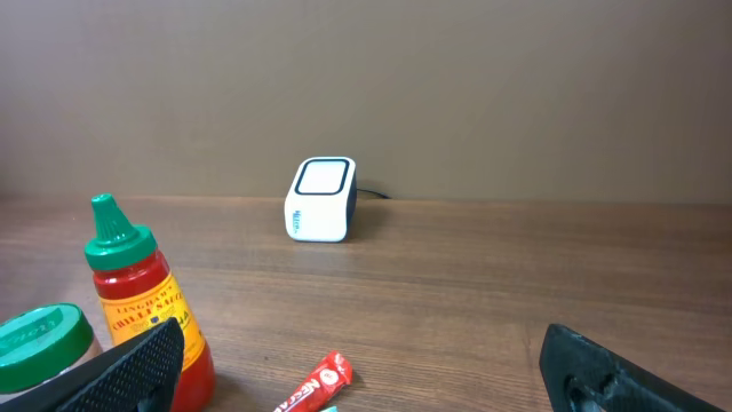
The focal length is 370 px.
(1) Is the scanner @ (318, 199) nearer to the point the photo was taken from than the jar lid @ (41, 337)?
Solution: No.
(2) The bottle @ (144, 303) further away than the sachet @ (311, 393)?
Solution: No.
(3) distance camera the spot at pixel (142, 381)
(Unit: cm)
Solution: 7.8 centimeters.
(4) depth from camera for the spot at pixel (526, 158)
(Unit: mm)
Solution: 578 millimeters.
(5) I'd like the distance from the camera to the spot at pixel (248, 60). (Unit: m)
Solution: 0.599 meters.
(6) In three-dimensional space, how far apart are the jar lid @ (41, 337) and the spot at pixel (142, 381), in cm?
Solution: 26.7 centimeters.
